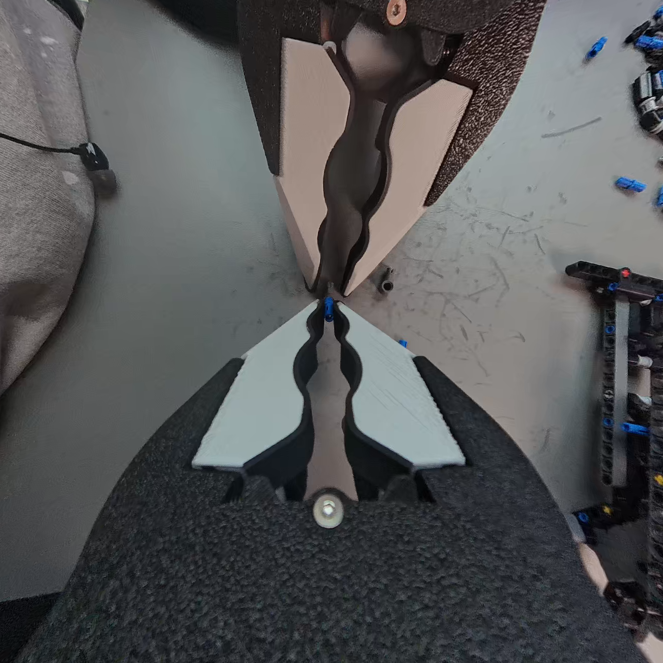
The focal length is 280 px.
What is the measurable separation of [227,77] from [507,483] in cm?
24.3

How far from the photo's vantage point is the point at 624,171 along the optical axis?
0.612 feet

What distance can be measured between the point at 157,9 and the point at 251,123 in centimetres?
9.0

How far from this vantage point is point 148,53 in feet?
0.56

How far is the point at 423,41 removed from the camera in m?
0.09

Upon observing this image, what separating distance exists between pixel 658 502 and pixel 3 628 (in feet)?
1.09

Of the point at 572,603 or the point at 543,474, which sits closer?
the point at 572,603

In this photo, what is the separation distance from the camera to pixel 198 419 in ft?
0.24

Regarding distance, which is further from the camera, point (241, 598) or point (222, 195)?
point (222, 195)

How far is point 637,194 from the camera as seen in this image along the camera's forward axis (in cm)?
18.6

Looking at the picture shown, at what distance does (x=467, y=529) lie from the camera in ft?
0.16

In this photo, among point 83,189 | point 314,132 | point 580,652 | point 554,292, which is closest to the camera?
point 580,652

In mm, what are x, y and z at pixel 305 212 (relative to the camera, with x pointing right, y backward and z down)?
(-12, -126, -54)

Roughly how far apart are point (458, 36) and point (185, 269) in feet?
0.53

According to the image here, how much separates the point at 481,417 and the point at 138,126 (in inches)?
9.19

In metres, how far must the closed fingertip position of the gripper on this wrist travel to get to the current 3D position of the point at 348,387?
0.05

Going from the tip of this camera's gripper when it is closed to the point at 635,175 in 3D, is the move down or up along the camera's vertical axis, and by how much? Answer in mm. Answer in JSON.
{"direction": "up", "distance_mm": 90}

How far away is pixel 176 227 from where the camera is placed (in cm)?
16.7

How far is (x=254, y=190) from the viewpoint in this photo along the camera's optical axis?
171 mm

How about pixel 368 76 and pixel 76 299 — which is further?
pixel 76 299

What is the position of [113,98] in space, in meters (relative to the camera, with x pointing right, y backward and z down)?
(-0.131, -0.167, -0.139)

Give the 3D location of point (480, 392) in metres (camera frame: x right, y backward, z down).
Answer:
(0.094, -0.175, 0.038)

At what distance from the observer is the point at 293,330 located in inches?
4.31

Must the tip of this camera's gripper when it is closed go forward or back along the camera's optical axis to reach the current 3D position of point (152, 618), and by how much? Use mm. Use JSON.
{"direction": "back", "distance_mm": 113}

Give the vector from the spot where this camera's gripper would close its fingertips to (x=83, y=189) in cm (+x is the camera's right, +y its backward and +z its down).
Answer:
(-13.9, -0.4, -6.6)

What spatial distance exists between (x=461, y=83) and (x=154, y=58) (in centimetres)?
18.7

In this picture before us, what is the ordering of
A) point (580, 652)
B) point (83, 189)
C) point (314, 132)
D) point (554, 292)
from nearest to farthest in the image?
point (580, 652) < point (314, 132) < point (83, 189) < point (554, 292)
